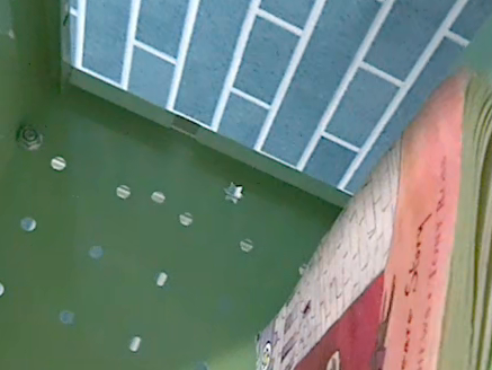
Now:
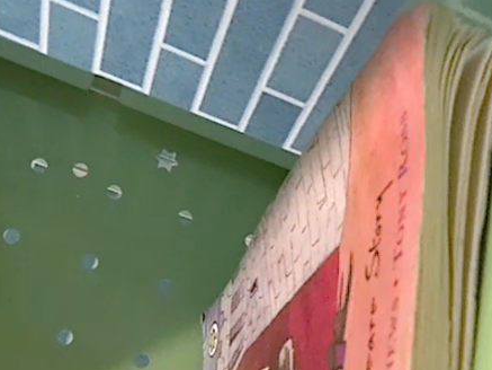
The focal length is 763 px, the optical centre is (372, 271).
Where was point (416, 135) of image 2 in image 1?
[452, 176]
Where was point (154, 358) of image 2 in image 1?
[212, 369]
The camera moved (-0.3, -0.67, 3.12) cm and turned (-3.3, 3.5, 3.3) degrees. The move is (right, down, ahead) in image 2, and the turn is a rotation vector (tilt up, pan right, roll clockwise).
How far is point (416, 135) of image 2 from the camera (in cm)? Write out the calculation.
Match in image 1: (452, 176)
Lens distortion: small, but non-square pixels can throw off triangulation
Depth ≈ 12.9 cm
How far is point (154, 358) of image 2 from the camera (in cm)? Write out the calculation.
Match in image 1: (212, 369)
Lens distortion: small, but non-square pixels can throw off triangulation
Depth ≈ 31.0 cm
